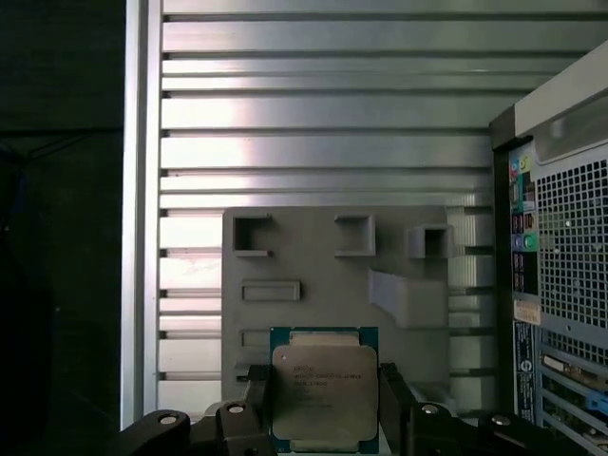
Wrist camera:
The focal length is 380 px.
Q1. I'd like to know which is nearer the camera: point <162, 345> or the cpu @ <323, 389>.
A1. cpu @ <323, 389>

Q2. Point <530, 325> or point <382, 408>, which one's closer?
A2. point <382, 408>

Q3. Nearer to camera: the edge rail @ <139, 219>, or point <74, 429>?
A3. edge rail @ <139, 219>

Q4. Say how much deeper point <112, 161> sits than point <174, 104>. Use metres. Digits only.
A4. 0.863

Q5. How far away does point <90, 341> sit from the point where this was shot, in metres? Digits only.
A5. 1.204

